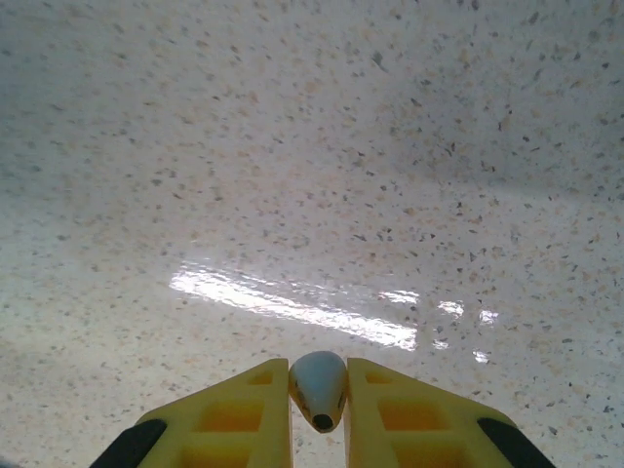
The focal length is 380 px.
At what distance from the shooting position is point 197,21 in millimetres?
150

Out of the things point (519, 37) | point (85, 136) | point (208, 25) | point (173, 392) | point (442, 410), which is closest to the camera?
point (442, 410)

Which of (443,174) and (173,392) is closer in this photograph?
(443,174)

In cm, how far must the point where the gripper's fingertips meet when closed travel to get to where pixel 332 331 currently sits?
8.3

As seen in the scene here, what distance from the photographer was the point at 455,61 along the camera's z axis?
132mm

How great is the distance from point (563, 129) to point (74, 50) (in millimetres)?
200

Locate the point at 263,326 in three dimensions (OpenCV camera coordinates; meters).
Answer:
(-0.024, 0.042, 0.184)

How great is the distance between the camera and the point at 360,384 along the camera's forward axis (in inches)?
2.96

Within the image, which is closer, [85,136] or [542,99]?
[542,99]

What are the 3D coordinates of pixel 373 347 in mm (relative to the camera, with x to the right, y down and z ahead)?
(27, 49, 172)

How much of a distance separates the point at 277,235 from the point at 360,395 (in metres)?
0.105

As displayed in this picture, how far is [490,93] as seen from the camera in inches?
5.18

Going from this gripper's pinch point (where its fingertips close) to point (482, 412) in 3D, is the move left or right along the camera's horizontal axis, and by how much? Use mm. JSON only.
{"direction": "right", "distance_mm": 27}

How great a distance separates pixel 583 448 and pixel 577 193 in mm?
110

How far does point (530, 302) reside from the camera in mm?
149

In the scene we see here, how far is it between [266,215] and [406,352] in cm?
8.6

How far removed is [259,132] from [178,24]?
0.053 metres

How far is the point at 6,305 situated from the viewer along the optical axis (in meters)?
0.228

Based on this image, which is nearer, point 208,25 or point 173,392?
point 208,25

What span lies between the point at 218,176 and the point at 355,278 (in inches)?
2.92

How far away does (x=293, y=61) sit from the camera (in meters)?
0.145

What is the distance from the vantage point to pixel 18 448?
268 millimetres

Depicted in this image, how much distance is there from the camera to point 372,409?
0.066m

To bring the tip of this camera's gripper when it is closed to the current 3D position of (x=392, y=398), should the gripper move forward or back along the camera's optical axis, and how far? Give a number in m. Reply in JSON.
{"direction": "back", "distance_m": 0.023}

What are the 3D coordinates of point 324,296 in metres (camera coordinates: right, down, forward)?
(0.005, 0.026, 0.171)

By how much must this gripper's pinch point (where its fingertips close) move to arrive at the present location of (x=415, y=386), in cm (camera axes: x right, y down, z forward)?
(1.9, -0.6, -1.9)

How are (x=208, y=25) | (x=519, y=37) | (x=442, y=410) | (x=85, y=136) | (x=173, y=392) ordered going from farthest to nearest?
1. (x=173, y=392)
2. (x=85, y=136)
3. (x=208, y=25)
4. (x=519, y=37)
5. (x=442, y=410)
